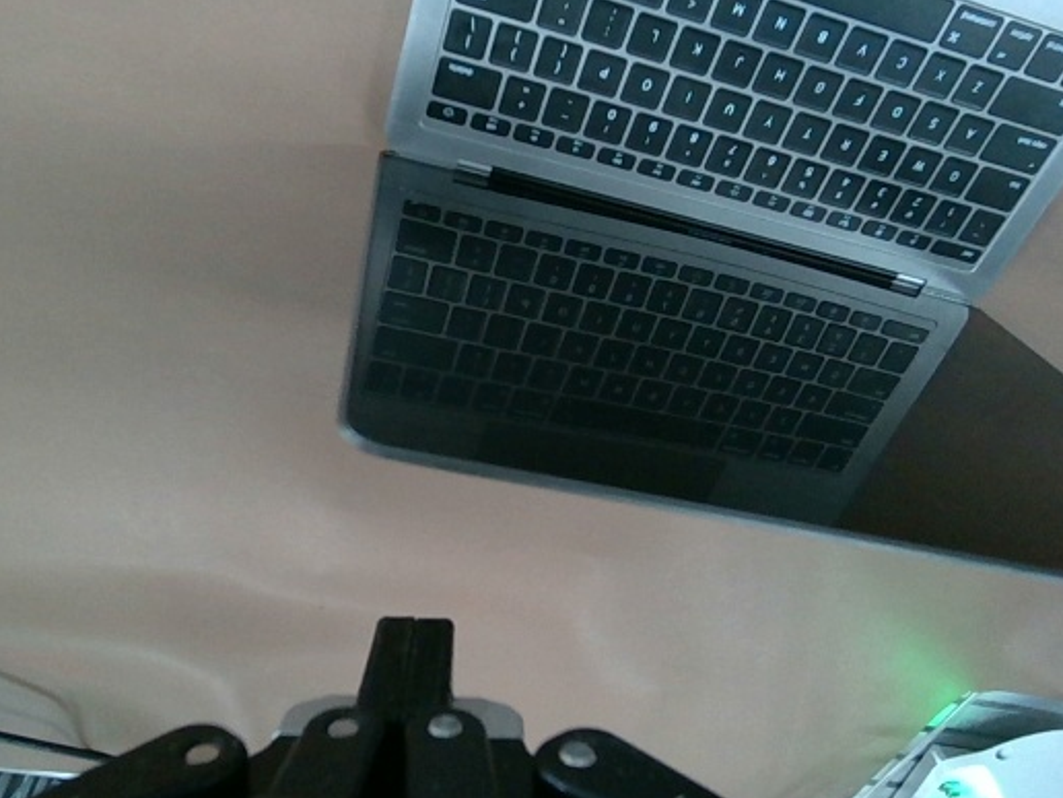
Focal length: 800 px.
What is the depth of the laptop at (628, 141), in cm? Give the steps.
Physical size ≈ 30.2 cm
Endpoints: (391, 104), (1044, 208)
Size in the image = √((1044 − 391)² + (208 − 104)²) = 661 px
Distance = focal length × physical size / size in the image = 800 × 30.2 / 661 = 36.6 cm
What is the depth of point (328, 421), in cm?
42.0
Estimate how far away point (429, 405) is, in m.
0.19
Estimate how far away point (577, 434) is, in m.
0.19
